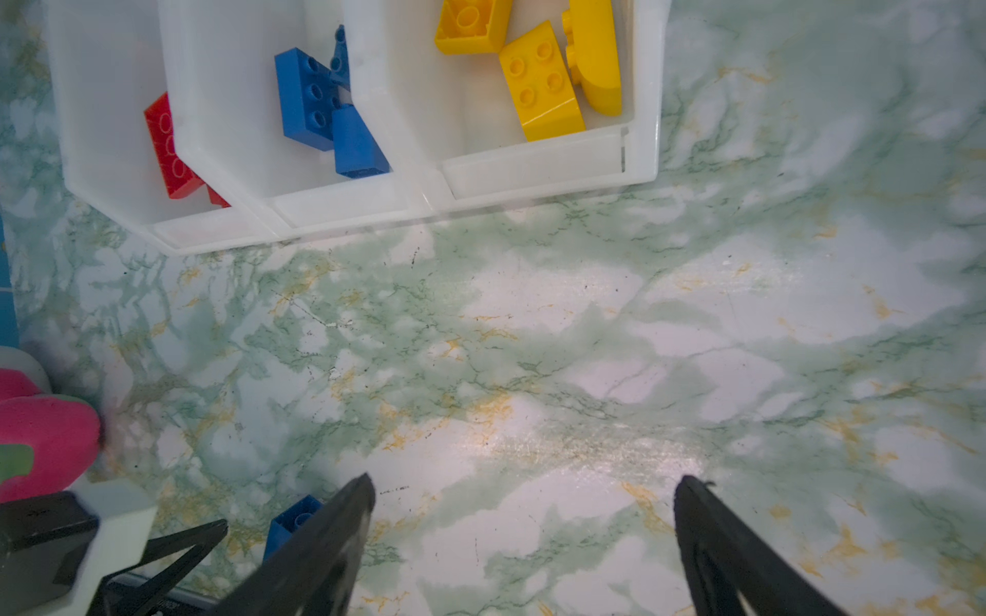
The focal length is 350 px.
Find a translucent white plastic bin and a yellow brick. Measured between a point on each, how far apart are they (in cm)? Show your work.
Translucent white plastic bin: at (128, 67), depth ≈ 25.0 cm
Yellow brick: at (532, 62), depth ≈ 18.6 cm
Offset in the image plane ≈ 29.2 cm
Depth offset = 25.0 - 18.6 = 6.4 cm
Total distance = √(offset in the image plane² + depth offset²) = √(29.2² + 6.4²) = 29.9 cm
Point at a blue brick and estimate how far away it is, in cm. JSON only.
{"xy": [306, 88], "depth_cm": 22.0}
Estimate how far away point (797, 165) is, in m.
0.173
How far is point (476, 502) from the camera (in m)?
0.239
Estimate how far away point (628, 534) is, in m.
0.209
